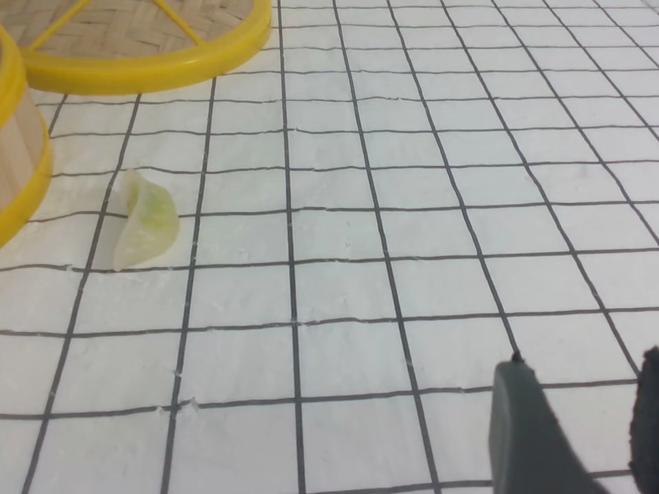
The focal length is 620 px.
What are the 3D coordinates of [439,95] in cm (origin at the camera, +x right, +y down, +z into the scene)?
(7.7, -10.6, 43.8)

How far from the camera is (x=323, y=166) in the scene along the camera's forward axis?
370 mm

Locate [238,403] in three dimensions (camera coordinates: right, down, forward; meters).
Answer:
(-0.036, 0.062, 0.246)

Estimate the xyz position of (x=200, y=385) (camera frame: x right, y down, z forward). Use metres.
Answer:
(-0.052, 0.056, 0.252)

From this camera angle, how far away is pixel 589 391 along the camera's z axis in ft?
0.83

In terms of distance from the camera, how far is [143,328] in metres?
0.27

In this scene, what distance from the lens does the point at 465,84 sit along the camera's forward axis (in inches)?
17.69

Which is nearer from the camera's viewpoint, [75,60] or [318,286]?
[318,286]

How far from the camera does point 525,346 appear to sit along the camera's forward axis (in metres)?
0.27

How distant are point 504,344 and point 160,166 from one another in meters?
0.22

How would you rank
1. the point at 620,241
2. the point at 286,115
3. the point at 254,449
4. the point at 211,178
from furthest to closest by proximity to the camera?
the point at 286,115 → the point at 211,178 → the point at 620,241 → the point at 254,449

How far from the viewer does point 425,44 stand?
0.50 m

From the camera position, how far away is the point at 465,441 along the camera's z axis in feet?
0.77

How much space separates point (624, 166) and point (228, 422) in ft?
0.93

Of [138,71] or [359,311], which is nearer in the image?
[359,311]

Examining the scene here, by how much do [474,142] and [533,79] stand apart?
10.5 centimetres

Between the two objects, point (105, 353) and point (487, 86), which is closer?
point (105, 353)

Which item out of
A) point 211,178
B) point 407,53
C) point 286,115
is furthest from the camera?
point 407,53

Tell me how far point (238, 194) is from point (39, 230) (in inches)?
4.02

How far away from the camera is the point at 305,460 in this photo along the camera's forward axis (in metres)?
0.23

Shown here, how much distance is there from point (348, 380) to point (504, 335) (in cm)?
7.4

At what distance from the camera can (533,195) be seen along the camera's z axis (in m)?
0.35
